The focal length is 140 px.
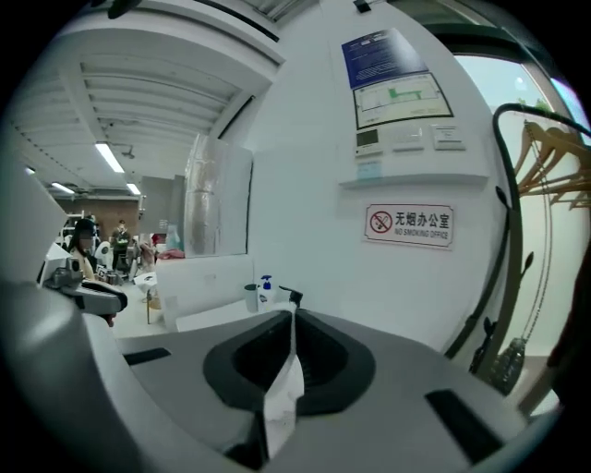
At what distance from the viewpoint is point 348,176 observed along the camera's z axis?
39.7cm

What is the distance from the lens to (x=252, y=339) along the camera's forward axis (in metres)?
0.064

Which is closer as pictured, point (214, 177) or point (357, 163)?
point (357, 163)

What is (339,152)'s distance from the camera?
1.362 ft

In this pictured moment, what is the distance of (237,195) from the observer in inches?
31.03

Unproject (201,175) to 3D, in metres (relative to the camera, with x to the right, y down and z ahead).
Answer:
(-0.502, -0.342, 0.618)

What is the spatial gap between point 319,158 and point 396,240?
41.6 centimetres

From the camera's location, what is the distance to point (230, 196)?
29.66 inches

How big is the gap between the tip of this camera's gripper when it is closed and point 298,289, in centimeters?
51.1

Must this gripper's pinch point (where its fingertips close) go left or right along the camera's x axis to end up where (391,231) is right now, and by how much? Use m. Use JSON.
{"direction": "right", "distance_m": 0.286}

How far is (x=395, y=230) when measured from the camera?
0.350 m

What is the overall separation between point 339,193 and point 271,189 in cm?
38.4

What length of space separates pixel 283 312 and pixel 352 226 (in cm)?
39.9

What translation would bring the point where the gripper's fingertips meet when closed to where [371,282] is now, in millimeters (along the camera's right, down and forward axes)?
(244, 78, 288)

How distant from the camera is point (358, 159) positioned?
14.54 inches

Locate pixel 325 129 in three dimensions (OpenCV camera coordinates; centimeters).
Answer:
(12.3, -46.1, 48.4)

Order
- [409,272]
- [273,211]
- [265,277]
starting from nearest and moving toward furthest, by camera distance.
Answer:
[409,272], [265,277], [273,211]

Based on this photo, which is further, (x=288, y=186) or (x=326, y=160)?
(x=288, y=186)

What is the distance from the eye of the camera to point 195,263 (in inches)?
22.91

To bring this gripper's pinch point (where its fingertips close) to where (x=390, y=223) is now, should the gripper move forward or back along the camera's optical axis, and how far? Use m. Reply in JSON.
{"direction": "forward", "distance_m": 0.253}

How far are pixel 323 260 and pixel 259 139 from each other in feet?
2.910

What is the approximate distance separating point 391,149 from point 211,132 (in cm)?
235.5

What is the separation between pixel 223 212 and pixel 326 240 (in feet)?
1.953

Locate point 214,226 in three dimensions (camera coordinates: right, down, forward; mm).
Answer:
(-450, -74, 702)

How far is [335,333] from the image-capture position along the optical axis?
73mm

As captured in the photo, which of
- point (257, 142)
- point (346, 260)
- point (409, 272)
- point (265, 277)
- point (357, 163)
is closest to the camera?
point (409, 272)
